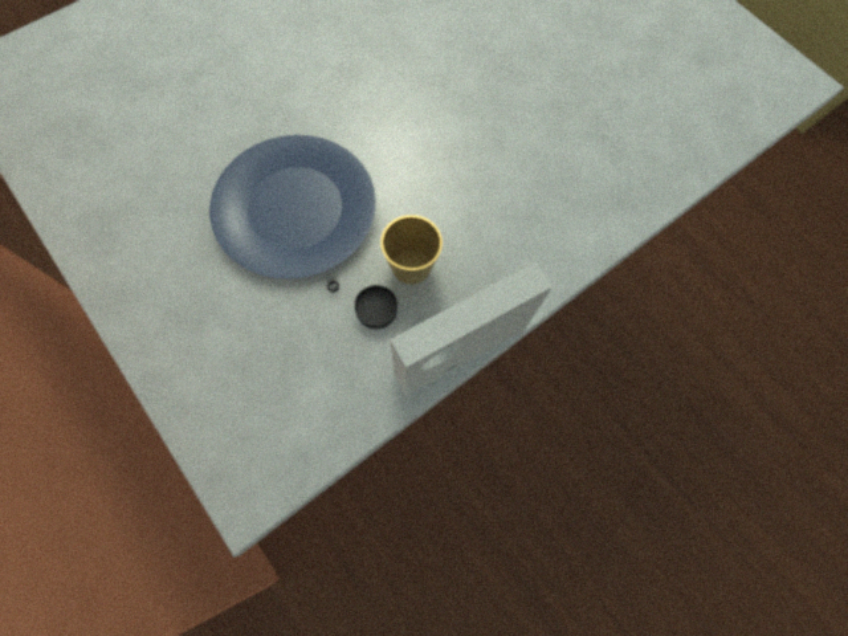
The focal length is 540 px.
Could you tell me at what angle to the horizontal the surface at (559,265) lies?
About 0 deg.
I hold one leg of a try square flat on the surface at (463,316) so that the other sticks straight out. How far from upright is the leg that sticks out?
About 0 deg.
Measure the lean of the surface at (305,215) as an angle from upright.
About 90 deg.
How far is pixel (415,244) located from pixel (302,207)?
About 18.0 cm.
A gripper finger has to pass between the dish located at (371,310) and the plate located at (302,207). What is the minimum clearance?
About 5.3 cm.
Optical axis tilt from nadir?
About 20 deg.
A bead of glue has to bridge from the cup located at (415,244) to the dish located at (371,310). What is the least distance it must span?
About 2.1 cm.
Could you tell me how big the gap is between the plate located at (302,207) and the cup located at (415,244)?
About 4.4 cm.
